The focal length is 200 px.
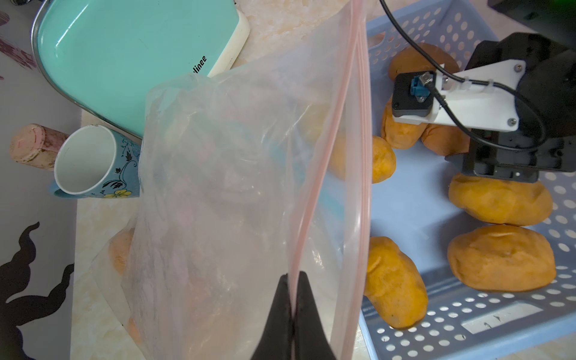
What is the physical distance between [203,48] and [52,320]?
0.470 m

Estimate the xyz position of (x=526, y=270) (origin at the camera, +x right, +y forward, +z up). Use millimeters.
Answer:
(230, 196, -90)

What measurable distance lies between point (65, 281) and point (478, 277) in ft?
1.968

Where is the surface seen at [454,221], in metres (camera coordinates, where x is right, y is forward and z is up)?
(0.215, 0.263, -0.061)

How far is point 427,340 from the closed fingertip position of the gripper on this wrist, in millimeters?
189

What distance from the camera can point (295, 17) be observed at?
377mm

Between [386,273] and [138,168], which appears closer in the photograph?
[386,273]

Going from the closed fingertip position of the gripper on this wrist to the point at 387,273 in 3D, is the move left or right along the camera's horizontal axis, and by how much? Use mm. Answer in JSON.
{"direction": "right", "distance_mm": 100}

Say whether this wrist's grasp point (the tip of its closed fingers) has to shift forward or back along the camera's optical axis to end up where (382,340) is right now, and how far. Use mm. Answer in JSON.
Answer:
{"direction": "forward", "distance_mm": 114}

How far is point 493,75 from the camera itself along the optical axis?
0.164 metres

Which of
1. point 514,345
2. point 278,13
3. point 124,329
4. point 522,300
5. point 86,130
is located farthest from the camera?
point 278,13

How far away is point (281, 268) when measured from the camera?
0.738ft

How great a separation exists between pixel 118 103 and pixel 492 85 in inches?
14.62

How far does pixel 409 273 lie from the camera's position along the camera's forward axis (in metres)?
0.206

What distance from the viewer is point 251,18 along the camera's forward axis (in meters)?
0.388

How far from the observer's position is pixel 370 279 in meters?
0.216

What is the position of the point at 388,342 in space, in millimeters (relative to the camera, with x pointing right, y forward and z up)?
(100, 204, -161)

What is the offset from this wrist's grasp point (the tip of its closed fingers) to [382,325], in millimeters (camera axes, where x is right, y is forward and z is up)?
(104, 134, -113)

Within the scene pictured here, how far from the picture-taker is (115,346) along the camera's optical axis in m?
0.278

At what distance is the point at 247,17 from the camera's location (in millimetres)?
390

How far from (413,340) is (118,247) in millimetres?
348

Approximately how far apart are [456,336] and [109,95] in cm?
42.3

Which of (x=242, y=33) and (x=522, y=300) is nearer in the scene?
(x=522, y=300)

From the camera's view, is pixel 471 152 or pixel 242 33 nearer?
pixel 471 152

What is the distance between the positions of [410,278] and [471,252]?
0.073 metres

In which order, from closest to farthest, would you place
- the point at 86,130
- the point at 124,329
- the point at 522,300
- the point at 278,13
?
the point at 522,300 → the point at 86,130 → the point at 124,329 → the point at 278,13

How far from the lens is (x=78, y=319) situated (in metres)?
0.293
